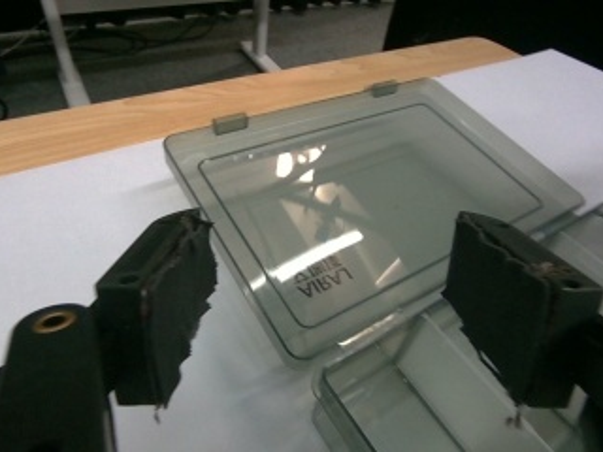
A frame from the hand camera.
Operator: What's the depth to point [259, 59]? (Unit: m) Digits only.
Robot: 1.691
Operator: Point [374, 364] is how far from the camera? (Unit: m) Digits only.
Robot: 0.184
Operator: So how much further back is point [553, 196] than point [136, 228], then? (Unit: m) Digits only.
Robot: 0.067
Operator: For this image, is the camera closer to point [2, 277] or not, when compared with point [27, 326]? Yes or no?
Robot: No
Operator: what depth is point [522, 434] at
(Unit: m) Digits only.
Robot: 0.128
Operator: Distance from point [27, 326] to point [2, 277]? (Unit: m) Digits only.
Robot: 0.162
